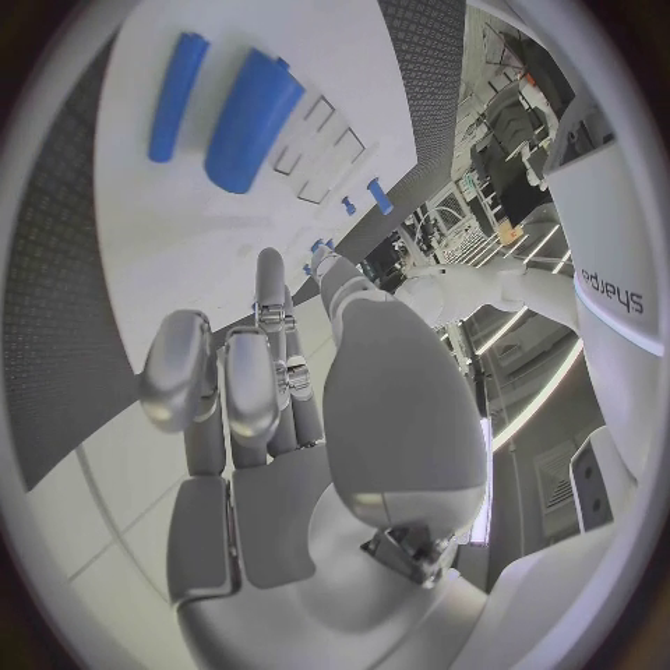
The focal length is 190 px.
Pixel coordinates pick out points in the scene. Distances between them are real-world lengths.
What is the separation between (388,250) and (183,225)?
5.985 feet

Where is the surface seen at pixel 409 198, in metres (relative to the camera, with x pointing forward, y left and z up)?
(0.441, -0.223, 0.300)

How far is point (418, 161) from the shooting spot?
0.279 metres

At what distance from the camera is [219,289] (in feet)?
0.731

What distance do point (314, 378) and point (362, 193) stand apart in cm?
95.6

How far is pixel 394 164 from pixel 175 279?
12.70 inches

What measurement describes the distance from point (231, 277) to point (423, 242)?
2.717 feet

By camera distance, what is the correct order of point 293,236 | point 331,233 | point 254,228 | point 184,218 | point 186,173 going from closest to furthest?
point 186,173 < point 184,218 < point 254,228 < point 293,236 < point 331,233

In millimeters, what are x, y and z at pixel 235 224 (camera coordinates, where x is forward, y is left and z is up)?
(159, 91, 86)

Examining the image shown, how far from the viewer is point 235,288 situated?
250 millimetres

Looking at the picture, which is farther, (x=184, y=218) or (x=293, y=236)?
(x=293, y=236)

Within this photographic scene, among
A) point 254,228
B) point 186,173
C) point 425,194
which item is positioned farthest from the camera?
point 425,194

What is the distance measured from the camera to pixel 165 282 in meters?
0.138

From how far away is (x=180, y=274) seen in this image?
14.8cm

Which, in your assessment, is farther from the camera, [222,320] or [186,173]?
[222,320]

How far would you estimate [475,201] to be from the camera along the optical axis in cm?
227.3

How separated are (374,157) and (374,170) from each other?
0.030 meters

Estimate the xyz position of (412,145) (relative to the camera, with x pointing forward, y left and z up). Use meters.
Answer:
(0.223, -0.132, 0.240)

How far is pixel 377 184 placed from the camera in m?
0.249

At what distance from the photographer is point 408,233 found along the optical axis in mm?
808

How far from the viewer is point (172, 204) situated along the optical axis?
9.5 centimetres

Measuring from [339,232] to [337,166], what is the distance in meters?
0.178

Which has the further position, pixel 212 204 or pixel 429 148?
pixel 429 148
